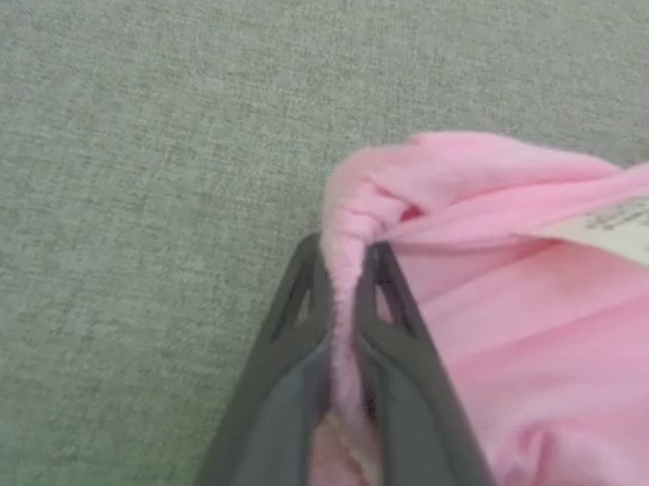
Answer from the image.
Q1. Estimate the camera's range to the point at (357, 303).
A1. roughly 91 millimeters

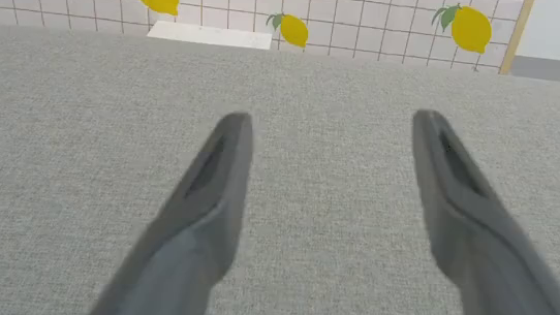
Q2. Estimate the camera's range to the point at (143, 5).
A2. roughly 923 millimeters

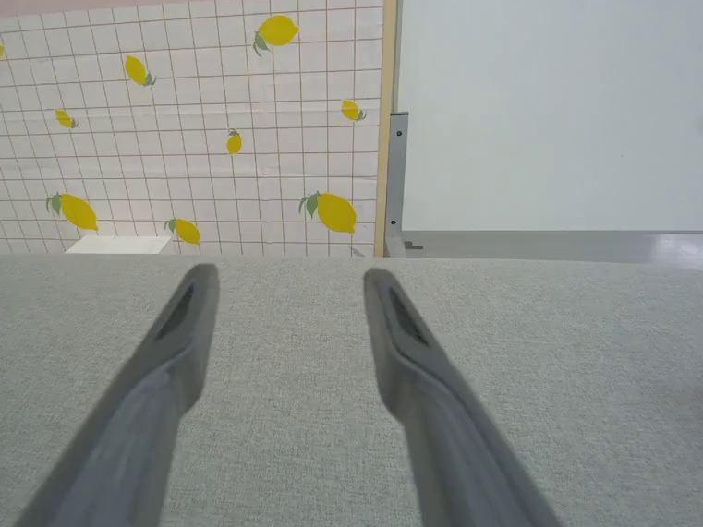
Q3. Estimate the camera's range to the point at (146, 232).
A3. roughly 975 millimeters

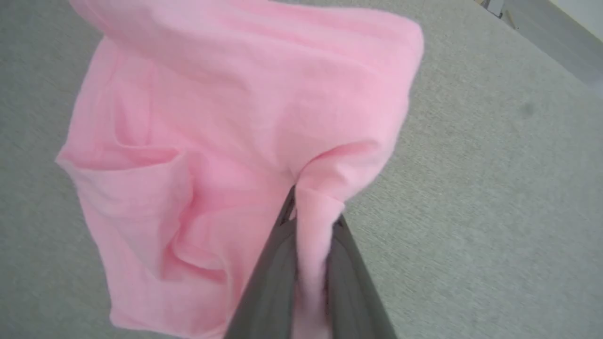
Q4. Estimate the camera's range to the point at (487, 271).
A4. roughly 161 millimeters

